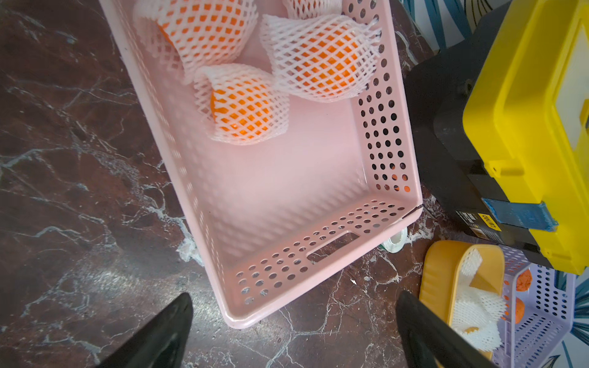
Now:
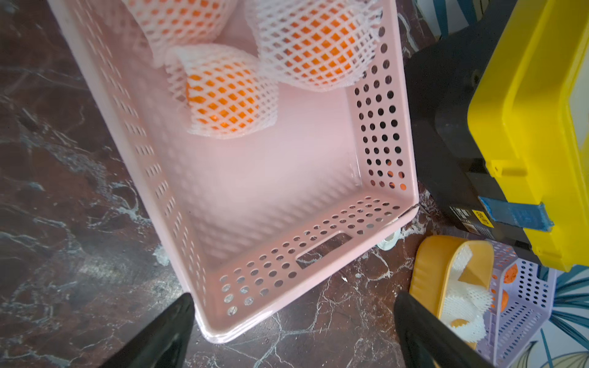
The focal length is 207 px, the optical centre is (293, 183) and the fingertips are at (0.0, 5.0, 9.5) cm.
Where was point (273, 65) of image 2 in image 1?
[285, 80]
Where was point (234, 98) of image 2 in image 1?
[251, 108]
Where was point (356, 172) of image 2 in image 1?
[362, 177]
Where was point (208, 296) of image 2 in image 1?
[227, 287]
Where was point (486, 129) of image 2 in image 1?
[481, 132]
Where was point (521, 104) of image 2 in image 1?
[512, 107]
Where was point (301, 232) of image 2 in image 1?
[311, 233]
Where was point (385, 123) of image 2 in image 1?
[387, 129]
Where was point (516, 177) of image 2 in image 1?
[514, 176]
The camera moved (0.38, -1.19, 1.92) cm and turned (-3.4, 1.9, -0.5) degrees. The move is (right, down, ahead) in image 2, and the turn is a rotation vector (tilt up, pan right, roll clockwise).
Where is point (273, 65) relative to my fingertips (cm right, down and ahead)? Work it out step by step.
Same point in image 1: (285, 80)
Lens distortion: small
Corrected for the turn = (285, 80) rotated by (3.4, -1.9, 0.5) degrees = (279, 64)
Disparity in x = 279 − 273 = 6 px, too small to triangulate
Depth ≈ 17.7 cm
Right of the camera ≈ -1.8 cm
Down from the camera ≈ -9.5 cm
From the fingertips = (right, down, depth) − fingertips = (-1.8, -9.5, 17.7) − (0.0, 5.0, 9.5) = (-1.8, -14.5, 8.2) cm
Would the fingertips close on that exact spot? no
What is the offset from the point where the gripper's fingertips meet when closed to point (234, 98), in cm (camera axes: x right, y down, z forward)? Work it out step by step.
Same point in image 1: (251, 108)
Lens distortion: small
Corrected for the turn = (251, 108) rotated by (3.4, -1.9, 0.5) degrees = (243, 93)
Disparity in x = 243 − 234 = 9 px, too small to triangulate
Depth ≈ 17.2 cm
Right of the camera ≈ -5.0 cm
Down from the camera ≈ -6.7 cm
From the fingertips = (right, down, depth) − fingertips = (-5.0, -6.7, 17.2) − (0.0, 5.0, 9.5) = (-5.0, -11.7, 7.7) cm
Would the fingertips close on that exact spot? no
